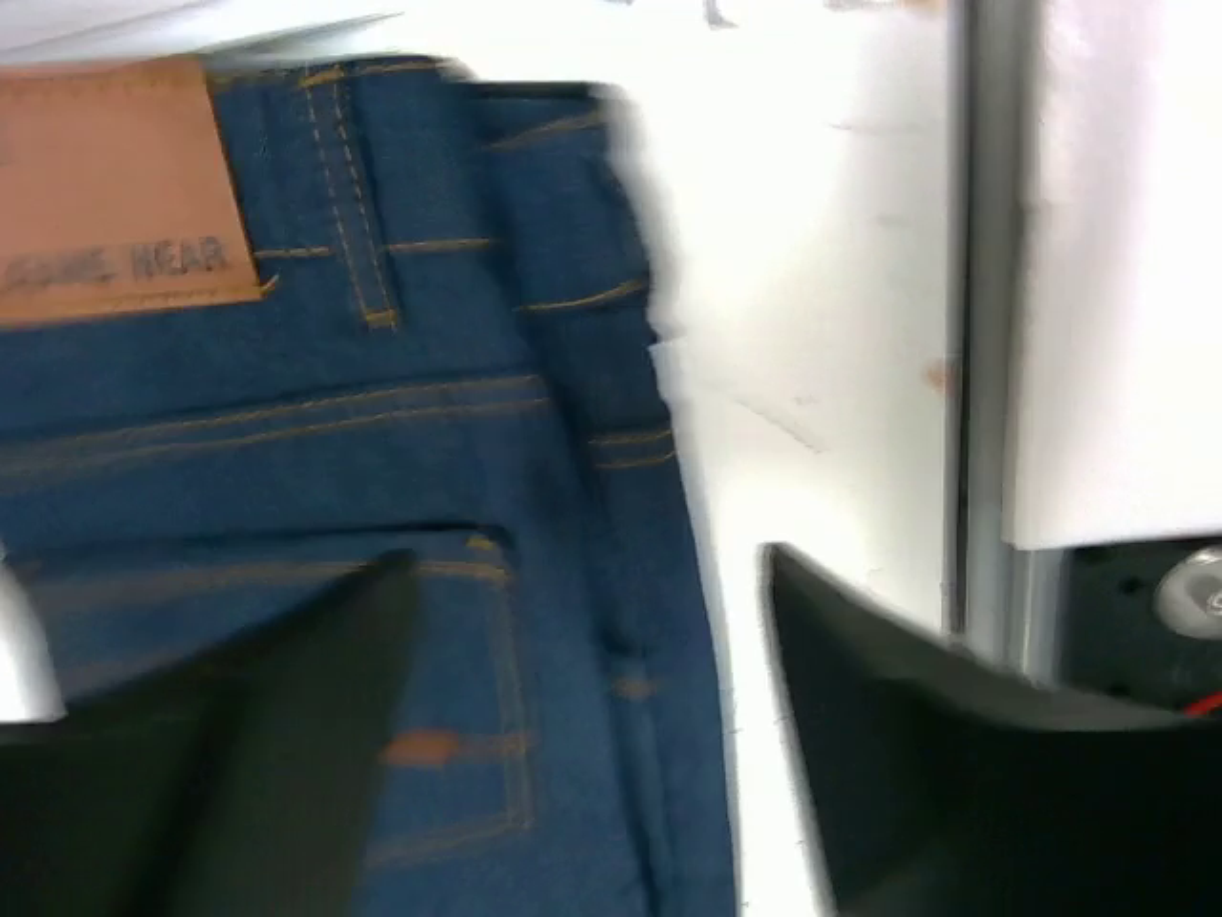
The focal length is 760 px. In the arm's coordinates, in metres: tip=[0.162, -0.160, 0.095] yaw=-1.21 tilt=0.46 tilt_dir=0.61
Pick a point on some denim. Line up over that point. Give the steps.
Denim: pixel (434, 390)
Where the gripper would land: (627, 428)
Error right in the image ≈ -0.053 m
Error up in the image ≈ 0.012 m
Image right, in the arm's axes = (cos(yaw), sin(yaw)) = (cos(-1.21), sin(-1.21)) = (0.353, -0.936)
Image up, in the arm's axes = (-sin(yaw), cos(yaw)) = (0.936, 0.353)
Move = error right * image right + error up * image up = -0.053 * (0.353, -0.936) + 0.012 * (0.936, 0.353) = (-0.007, 0.054) m
Goal = tip + move = (0.162, -0.160) + (-0.007, 0.054) = (0.155, -0.106) m
Length of the move = sqrt((-0.007)^2 + 0.054^2) = 0.054 m
Lined up before moving (within 0.02 m)? 0.054 >= 0.02, so no
